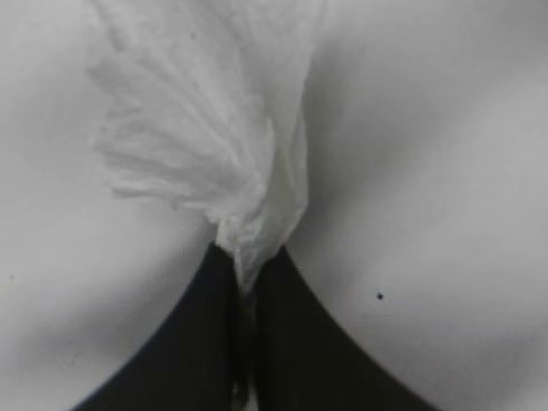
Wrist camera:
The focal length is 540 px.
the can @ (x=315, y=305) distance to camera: not in frame
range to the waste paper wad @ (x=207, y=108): 11 centimetres
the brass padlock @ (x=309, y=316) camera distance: not found
